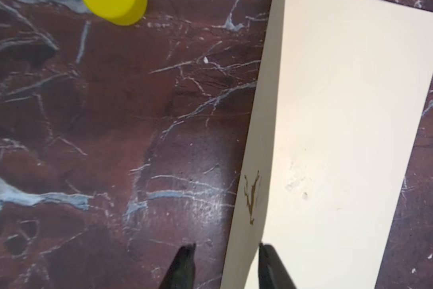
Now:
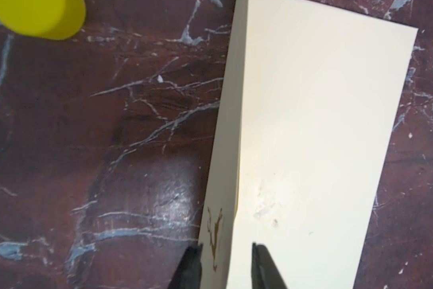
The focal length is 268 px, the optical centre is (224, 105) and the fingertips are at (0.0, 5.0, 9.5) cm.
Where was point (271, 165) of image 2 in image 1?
[302, 141]
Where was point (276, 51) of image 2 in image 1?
[310, 37]
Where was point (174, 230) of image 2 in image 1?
[213, 195]
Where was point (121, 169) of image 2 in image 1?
[171, 137]
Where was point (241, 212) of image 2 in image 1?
[275, 183]
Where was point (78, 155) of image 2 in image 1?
[137, 123]
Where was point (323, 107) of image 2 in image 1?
[353, 90]
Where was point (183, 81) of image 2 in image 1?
[225, 63]
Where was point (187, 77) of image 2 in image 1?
[229, 59]
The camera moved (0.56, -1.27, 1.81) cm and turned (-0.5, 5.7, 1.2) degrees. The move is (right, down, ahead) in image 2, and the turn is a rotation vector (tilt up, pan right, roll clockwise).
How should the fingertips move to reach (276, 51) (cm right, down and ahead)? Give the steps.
Match in image 1: (310, 37)
Lens distortion: small
Corrected for the turn = (310, 37) rotated by (0.5, -5.7, -1.2) degrees = (280, 35)
Shift in y = 35 - 51 = -16 px
Pixels from centre = 35 - 105 = -70 px
Depth = (focal length × move down - pixels from centre × move ahead) / shift = (268 × (-1.27) - (-70) × 1.81) / (-16) = (-340.36 - (-126.7)) / (-16) = -213.66 / (-16) = 13.4 cm
Right of the camera ≈ 2.6 cm
Down from the camera ≈ -2.5 cm
From the fingertips = (right, down, depth) - fingertips = (2.6, -2.5, 13.4) - (0.0, 5.0, 9.5) = (2.6, -7.5, 3.9) cm
Between the fingers? no
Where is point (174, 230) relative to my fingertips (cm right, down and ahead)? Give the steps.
Match in image 1: (213, 195)
Lens distortion: small
Corrected for the turn = (213, 195) rotated by (0.5, -5.7, -1.2) degrees = (188, 194)
Shift in y = 194 - 230 = -36 px
Pixels from centre = 194 - 105 = 89 px
Depth = (focal length × move down - pixels from centre × move ahead) / shift = (268 × (-1.27) - 89 × 1.81) / (-36) = (-340.36 - 161.09) / (-36) = -501.45 / (-36) = 13.9 cm
Right of the camera ≈ -2.6 cm
Down from the camera ≈ 6.1 cm
From the fingertips = (right, down, depth) - fingertips = (-2.6, 6.1, 13.9) - (0.0, 5.0, 9.5) = (-2.6, 1.1, 4.4) cm
Between the fingers? no
